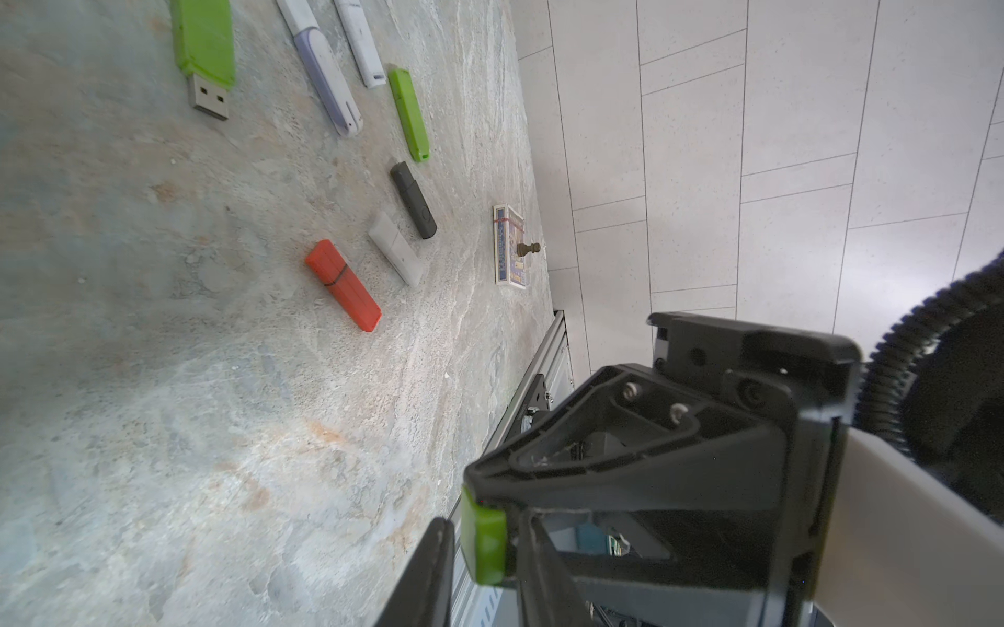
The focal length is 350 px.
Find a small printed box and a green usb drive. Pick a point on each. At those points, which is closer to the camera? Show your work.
Small printed box: at (507, 220), depth ≈ 39.8 cm
Green usb drive: at (204, 29), depth ≈ 13.6 cm
Compare the depths: 13.6 < 39.8
Closer to the camera: green usb drive
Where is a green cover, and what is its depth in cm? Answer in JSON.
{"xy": [482, 521], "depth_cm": 9.1}
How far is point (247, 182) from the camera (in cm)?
15.4
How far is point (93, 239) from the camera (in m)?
0.11
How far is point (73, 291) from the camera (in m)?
0.10
